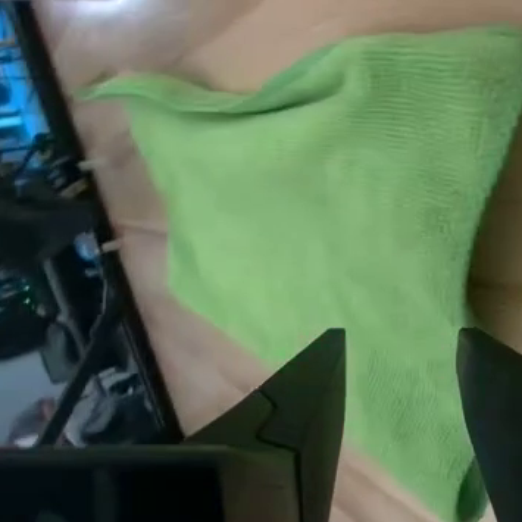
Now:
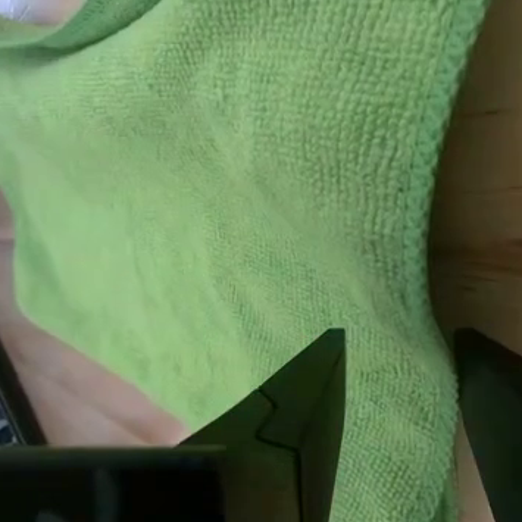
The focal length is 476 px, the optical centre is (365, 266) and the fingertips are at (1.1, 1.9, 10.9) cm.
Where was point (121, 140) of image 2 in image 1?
[267, 187]
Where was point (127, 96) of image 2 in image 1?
[275, 162]
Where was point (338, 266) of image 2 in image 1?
[416, 288]
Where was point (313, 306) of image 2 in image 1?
[396, 312]
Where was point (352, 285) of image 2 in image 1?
[424, 302]
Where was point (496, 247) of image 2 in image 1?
[521, 287]
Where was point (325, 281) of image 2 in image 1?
[406, 296]
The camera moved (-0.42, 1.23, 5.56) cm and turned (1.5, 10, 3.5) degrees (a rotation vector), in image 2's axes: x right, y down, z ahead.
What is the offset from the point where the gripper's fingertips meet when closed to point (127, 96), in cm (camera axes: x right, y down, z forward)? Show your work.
Same point in image 1: (275, 162)
Lens distortion: small
Corrected for the turn = (275, 162) rotated by (-1.5, -10, -3.5) degrees = (180, 179)
Shift in y = 179 − 96 = 83 px
Pixels from centre = 179 − 266 = -87 px
Depth = (focal length × move down − pixels from centre × move ahead) ÷ shift = (476 × 1.23 − (-87) × 5.56) ÷ 83 = (585.48 − (-483.72)) ÷ 83 = 1069.2 ÷ 83 = 12.9 cm
Right of the camera = (x − centre x) × depth ÷ focal length = (127 − 365) × 12.9 ÷ 476 = -6.5 cm
Down from the camera = (y − centre y) × depth ÷ focal length = (96 − 266) × 12.9 ÷ 476 = -4.6 cm
Offset = (right, down, depth) − fingertips = (-6.5, -4.6, 12.9) − (1.1, 1.9, 10.9) = (-7.6, -6.5, 2.0) cm
Between the fingers? no
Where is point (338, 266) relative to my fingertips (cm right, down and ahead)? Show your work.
Same point in image 1: (416, 288)
Lens distortion: small
Corrected for the turn = (416, 288) rotated by (-1.5, -10, -3.5) degrees = (334, 300)
Shift in y = 300 − 266 = 34 px
Pixels from centre = 300 − 266 = 34 px
Depth = (focal length × move down − pixels from centre × move ahead) ÷ shift = (476 × 1.23 − 34 × 5.56) ÷ 34 = (585.48 − 189.04) ÷ 34 = 396.44 ÷ 34 = 11.7 cm
Right of the camera = (x − centre x) × depth ÷ focal length = (338 − 365) × 11.7 ÷ 476 = -0.7 cm
Down from the camera = (y − centre y) × depth ÷ focal length = (266 − 266) × 11.7 ÷ 476 = 0.0 cm
Offset = (right, down, depth) − fingertips = (-0.7, 0.0, 11.7) − (1.1, 1.9, 10.9) = (-1.8, -1.9, 0.8) cm
Between the fingers? maybe
